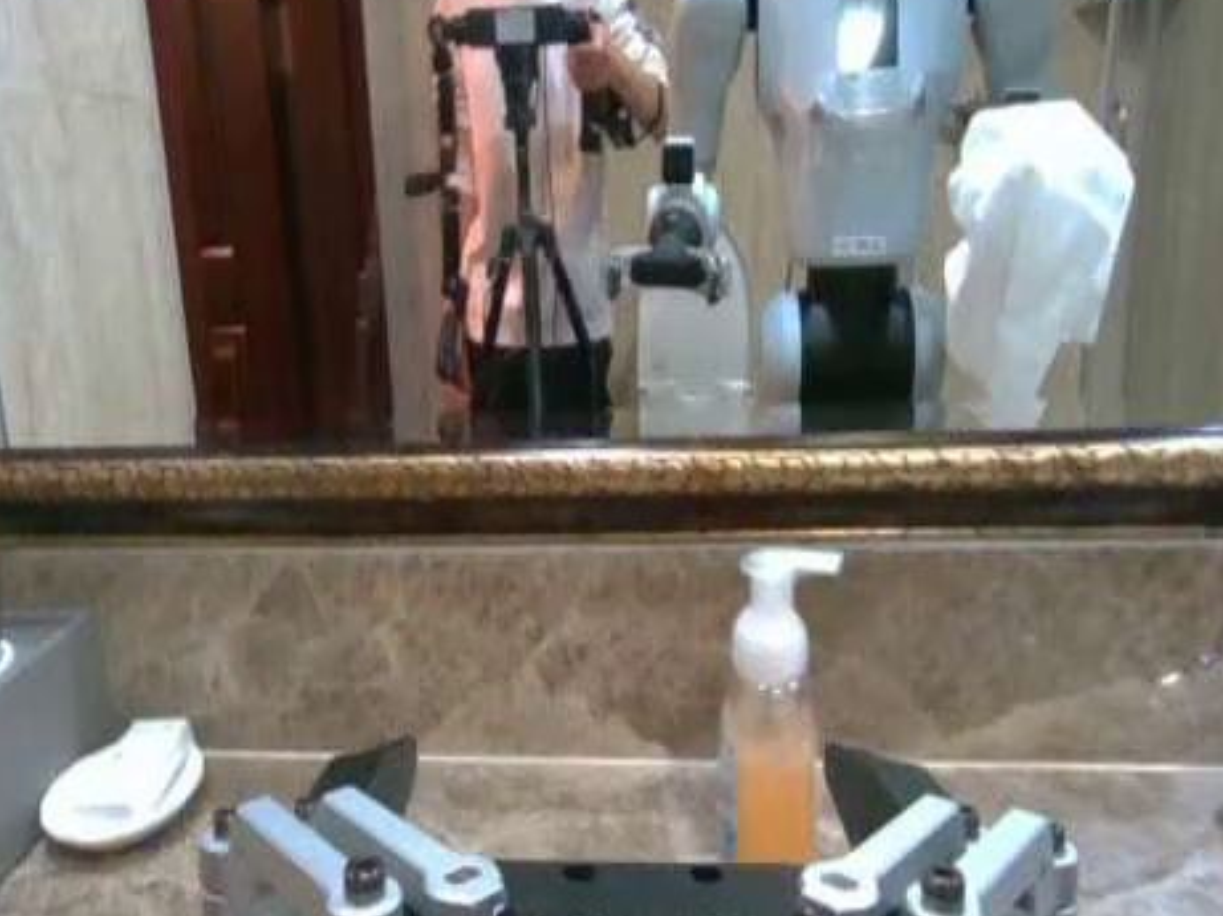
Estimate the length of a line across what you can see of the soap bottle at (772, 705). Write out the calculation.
Physical size ≈ 4.7 cm
Edges: (726, 701), (813, 710)
Apparent size = √((813 − 726)² + (710 − 701)²) = 87 px
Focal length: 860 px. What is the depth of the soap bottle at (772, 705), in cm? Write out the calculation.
Distance = focal length × physical size / apparent size = 860 × 4.7 / 87 = 46.5 cm
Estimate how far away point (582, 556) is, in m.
0.578
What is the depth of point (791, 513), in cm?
56.1
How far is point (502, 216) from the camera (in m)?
1.604
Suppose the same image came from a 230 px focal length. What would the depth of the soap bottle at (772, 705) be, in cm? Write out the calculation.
Distance = focal length × physical size / apparent size = 230 × 4.7 / 87 = 12.4 cm
